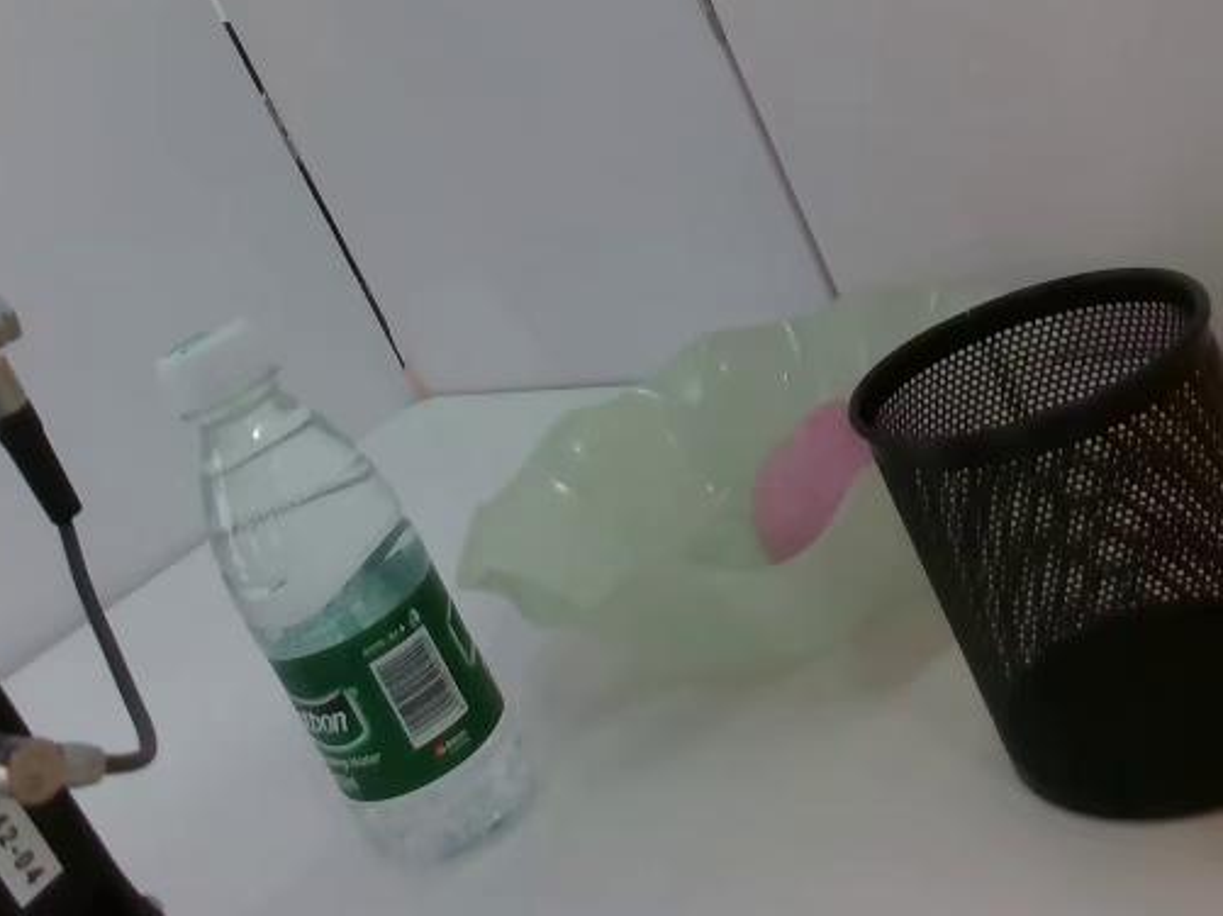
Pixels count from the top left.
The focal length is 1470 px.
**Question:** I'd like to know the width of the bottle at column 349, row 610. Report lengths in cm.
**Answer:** 5.7 cm

